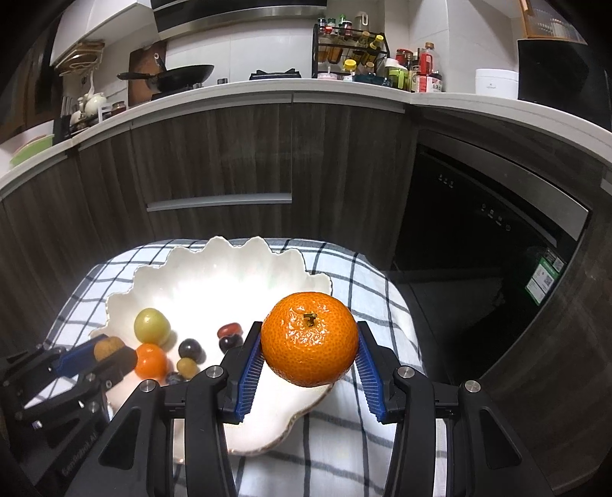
farther from camera: the point at (x=347, y=420) or the point at (x=247, y=117)?
[1] the point at (x=347, y=420) [2] the point at (x=247, y=117)
[2] the point at (x=247, y=117)
Could you check which is nearer to the camera, the point at (x=160, y=294) or the point at (x=342, y=332)?
[1] the point at (x=160, y=294) [2] the point at (x=342, y=332)
[2] the point at (x=342, y=332)
Camera-to-point at (x=238, y=292) range?
[1] 0.204 metres [2] 0.311 metres [3] 0.474 metres
[2] 0.311 metres
In this photo, does the point at (x=183, y=107) lie less than 0.3 metres from the point the shot was taken from?
[1] Yes [2] No
[2] No
Let me know the depth of the point at (x=372, y=232).
[1] 1.472 metres [2] 0.517 metres [3] 0.872 metres
[3] 0.872 metres
What is the direct line distance between the point at (x=247, y=117) and the point at (x=160, y=294)?
[1] 0.130 metres [2] 0.277 metres [3] 1.258 metres [4] 0.590 metres
[4] 0.590 metres
